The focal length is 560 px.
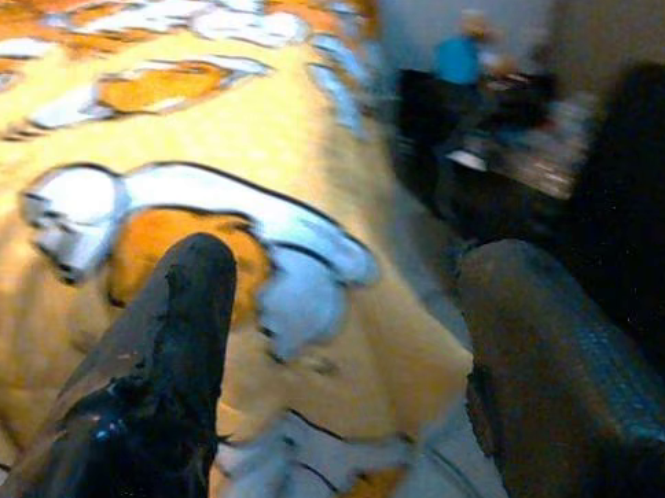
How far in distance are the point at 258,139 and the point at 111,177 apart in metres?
0.135

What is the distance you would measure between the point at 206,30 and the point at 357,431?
54.7 centimetres

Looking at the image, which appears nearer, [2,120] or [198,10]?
[2,120]

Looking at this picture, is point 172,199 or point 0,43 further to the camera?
point 0,43

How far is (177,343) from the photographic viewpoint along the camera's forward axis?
0.069 m

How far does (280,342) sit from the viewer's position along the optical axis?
47.0cm

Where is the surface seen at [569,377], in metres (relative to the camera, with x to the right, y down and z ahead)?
(0.027, 0.015, 0.067)

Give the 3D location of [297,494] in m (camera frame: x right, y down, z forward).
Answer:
(-0.035, 0.239, 0.561)

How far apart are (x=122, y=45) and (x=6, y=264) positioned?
391 mm

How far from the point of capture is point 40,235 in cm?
46.4

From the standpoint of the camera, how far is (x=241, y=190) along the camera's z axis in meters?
0.471

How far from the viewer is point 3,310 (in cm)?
46.6

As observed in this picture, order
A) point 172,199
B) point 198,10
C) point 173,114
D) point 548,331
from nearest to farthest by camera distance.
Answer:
point 548,331 < point 172,199 < point 173,114 < point 198,10

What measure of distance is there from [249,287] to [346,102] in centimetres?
28.8

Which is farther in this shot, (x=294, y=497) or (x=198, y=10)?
(x=198, y=10)

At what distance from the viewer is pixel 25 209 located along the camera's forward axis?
47.3 centimetres

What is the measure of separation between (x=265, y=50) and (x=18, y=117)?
0.289 metres

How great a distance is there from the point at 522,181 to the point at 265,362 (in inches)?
28.66

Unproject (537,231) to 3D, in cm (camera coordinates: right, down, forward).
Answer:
(35.3, -3.1, 98.7)

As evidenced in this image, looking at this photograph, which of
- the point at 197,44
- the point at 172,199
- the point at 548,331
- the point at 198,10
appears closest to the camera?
the point at 548,331

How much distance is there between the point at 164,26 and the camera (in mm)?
785

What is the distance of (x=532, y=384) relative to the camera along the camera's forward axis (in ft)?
0.245

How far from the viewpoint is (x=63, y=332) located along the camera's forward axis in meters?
0.470
